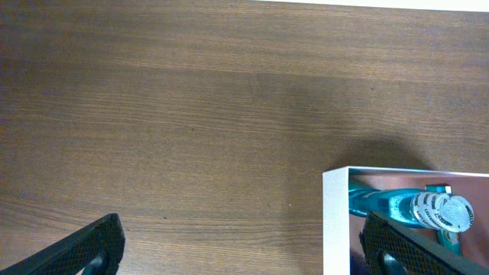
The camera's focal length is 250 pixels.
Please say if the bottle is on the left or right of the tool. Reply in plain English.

Hmm, right.

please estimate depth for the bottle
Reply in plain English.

It's roughly 224mm from the lens.

